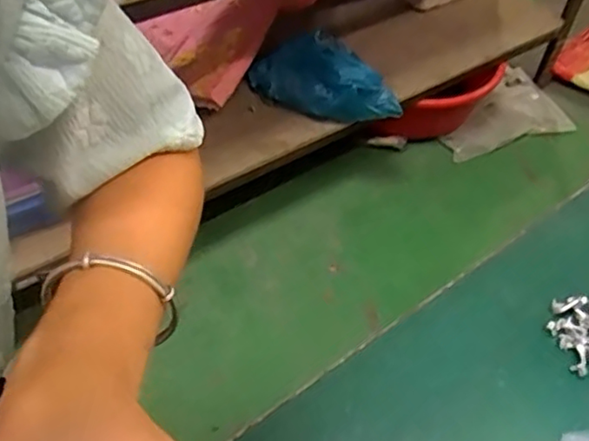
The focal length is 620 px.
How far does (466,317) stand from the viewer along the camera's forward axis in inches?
13.51

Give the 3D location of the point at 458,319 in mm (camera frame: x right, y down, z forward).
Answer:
(91, 55, 342)

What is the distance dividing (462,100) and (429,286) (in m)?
0.522

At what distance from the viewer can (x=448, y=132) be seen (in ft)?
4.867

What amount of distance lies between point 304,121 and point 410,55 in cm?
44.8

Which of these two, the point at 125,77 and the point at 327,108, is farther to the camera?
the point at 327,108

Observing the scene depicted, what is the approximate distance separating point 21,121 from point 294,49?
974 millimetres

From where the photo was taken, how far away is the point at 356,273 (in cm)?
124.9

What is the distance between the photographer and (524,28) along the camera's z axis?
1.451 meters

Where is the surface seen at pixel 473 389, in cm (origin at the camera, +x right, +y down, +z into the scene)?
(9.2, 8.6, 31.6)

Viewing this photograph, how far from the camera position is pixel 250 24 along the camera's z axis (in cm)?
124.0

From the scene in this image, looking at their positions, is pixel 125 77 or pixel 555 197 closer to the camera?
pixel 125 77

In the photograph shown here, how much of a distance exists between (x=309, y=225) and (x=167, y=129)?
1.035 meters

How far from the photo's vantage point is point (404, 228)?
4.290 feet

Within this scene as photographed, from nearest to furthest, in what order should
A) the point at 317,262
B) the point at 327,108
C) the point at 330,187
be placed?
1. the point at 327,108
2. the point at 317,262
3. the point at 330,187

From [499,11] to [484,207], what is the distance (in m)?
0.511

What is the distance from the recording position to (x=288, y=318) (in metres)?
1.198

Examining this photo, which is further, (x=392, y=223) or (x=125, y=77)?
(x=392, y=223)

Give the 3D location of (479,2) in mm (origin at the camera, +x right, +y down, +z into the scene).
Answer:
(455, -536, 1517)

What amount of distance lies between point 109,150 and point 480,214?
108.0cm

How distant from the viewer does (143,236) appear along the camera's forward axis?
0.312 m

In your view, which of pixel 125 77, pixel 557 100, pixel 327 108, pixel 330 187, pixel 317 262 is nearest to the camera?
pixel 125 77

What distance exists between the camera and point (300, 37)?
1184 mm
